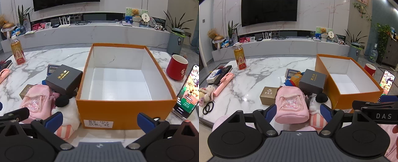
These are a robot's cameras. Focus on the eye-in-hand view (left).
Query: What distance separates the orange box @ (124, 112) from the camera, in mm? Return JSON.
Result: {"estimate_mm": 226}
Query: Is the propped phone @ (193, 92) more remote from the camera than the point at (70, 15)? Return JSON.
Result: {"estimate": false}
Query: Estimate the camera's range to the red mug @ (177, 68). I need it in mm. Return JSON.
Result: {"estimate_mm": 393}
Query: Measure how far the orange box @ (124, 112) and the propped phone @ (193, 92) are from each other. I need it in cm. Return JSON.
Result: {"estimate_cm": 22.0}
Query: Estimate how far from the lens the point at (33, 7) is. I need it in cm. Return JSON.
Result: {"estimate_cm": 155.0}
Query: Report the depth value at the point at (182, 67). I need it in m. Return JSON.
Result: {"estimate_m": 0.378}
